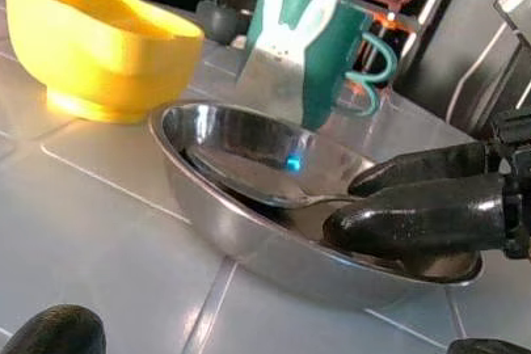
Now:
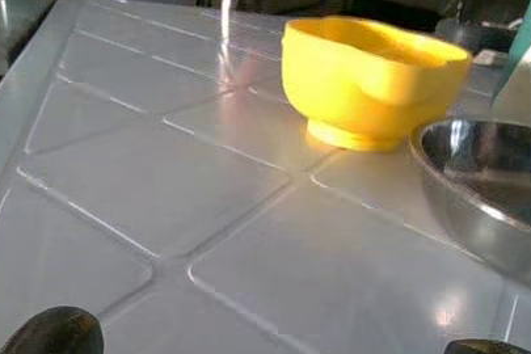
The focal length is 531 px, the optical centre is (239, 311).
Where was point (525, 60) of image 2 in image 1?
[258, 46]
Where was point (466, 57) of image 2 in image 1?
[198, 34]
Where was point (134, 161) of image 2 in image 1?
out of view
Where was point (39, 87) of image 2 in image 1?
out of view
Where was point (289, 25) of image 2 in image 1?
out of view
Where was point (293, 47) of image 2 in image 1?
[15, 1]
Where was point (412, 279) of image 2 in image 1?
[134, 253]
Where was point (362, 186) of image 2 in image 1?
[97, 158]
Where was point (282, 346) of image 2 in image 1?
out of view
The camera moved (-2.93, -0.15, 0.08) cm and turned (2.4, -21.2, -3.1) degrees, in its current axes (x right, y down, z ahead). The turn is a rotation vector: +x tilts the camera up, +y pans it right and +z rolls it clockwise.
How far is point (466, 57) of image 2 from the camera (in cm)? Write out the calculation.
In image 1: (198, 34)
Lens distortion: small
Without the rotation = (198, 34) rotated by (-2.4, 21.2, 3.1) degrees = (413, 53)
Shift in x = 413 - 466 = -53 px
Pixels from centre = 413 - 239 = 174 px
Depth = (focal length * move right - pixels from centre * move ahead) / shift = (531 * (-2.93) - 174 * 0.08) / (-53) = (-1555.83 - 13.92) / (-53) = -1569.75 / (-53) = 29.6 cm
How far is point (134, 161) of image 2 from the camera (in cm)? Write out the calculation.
In image 1: out of view, so can't triangulate
Estimated depth ≈ 26.1 cm
